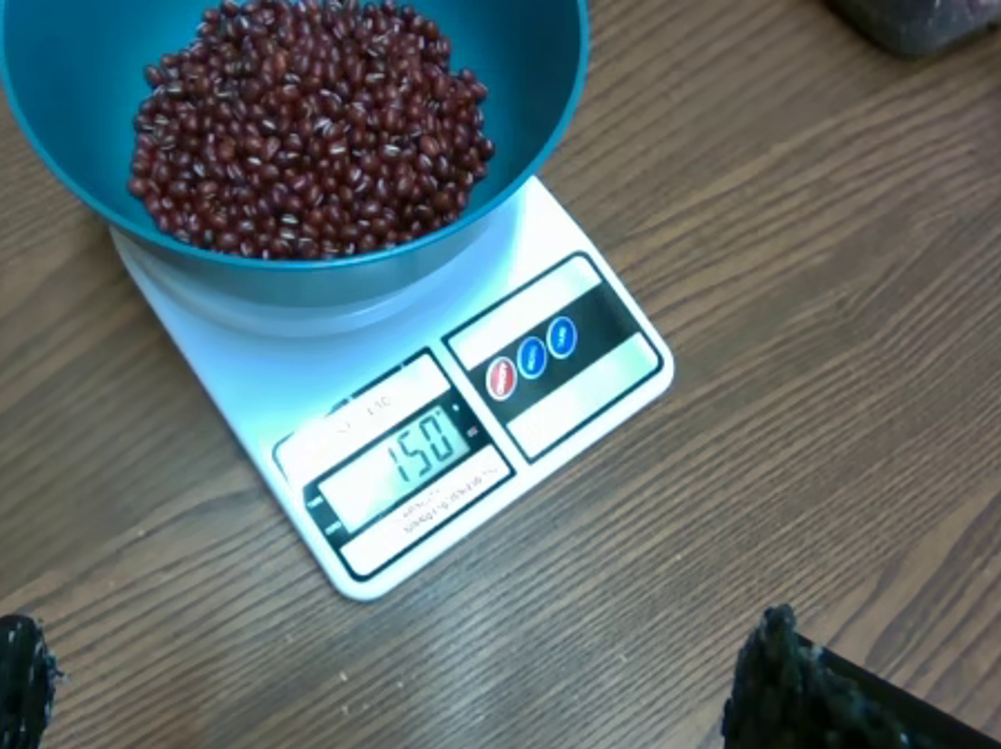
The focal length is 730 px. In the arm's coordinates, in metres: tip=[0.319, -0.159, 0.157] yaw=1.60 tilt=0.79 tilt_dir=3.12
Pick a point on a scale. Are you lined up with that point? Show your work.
Scale: at (424, 446)
Spot straight below the gripper: (375, 656)
Error right in the picture ~ 0.015 m
Error up in the picture ~ 0.070 m
Picture right, in the arm's axes = (cos(yaw), sin(yaw)) = (cos(1.60), sin(1.60)) = (-0.029, 1.000)
Picture up, in the arm's axes = (-sin(yaw), cos(yaw)) = (-1.000, -0.029)
Move = error right * picture right + error up * picture up = 0.015 * (-0.029, 1.000) + 0.070 * (-1.000, -0.029) = (-0.070, 0.013) m
Target = tip + move = (0.319, -0.159) + (-0.070, 0.013) = (0.249, -0.146) m
Length of the move = sqrt((-0.070)**2 + 0.013**2) = 0.071 m
Lined up (within 0.02 m)? 0.071 >= 0.02, so no
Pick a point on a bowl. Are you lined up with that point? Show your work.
Bowl: at (290, 90)
Spot straight below the gripper: (375, 656)
Error right in the picture ~ -0.034 m
Error up in the picture ~ 0.177 m
Picture right, in the arm's axes = (cos(yaw), sin(yaw)) = (cos(1.60), sin(1.60)) = (-0.029, 1.000)
Picture up, in the arm's axes = (-sin(yaw), cos(yaw)) = (-1.000, -0.029)
Move = error right * picture right + error up * picture up = -0.034 * (-0.029, 1.000) + 0.177 * (-1.000, -0.029) = (-0.176, -0.039) m
Target = tip + move = (0.319, -0.159) + (-0.176, -0.039) = (0.143, -0.198) m
Length of the move = sqrt((-0.176)**2 + (-0.039)**2) = 0.180 m
Lined up (within 0.02 m)? 0.180 >= 0.02, so no
